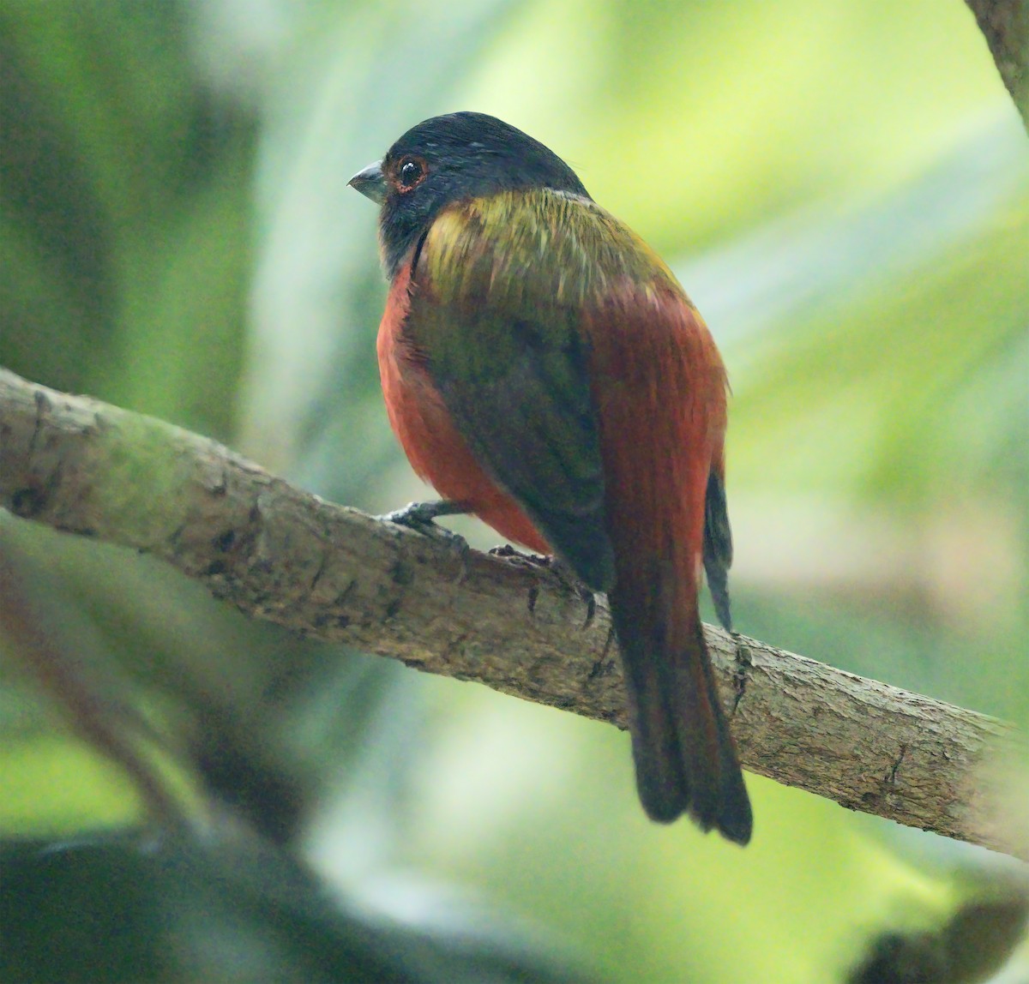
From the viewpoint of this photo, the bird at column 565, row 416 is two hundred forty-four millimetres away.
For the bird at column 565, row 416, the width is fifty-four millimetres.
